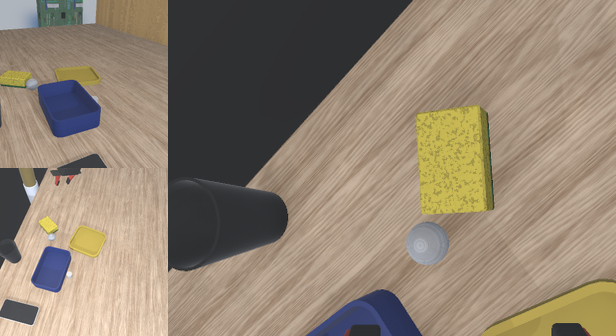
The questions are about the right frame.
The estimated distance from the cup near (197, 221) to the sponge near (454, 160) is 0.28 m.
The nearer to the camera, of the cup near (197, 221) and the tray near (609, 321), is the tray.
Measured in 3D, the distance from the ball near (428, 243) to the tray near (609, 321) is 0.17 m.
Straight-line distance, the point at (421, 46) to the point at (181, 182): 0.26 m.
Along the camera's viewing axis, the sponge near (454, 160) is 0.37 m out.
In this image, the depth of the point at (481, 257) is roughly 0.39 m.
The point at (499, 232) has a depth from the camera of 0.39 m.
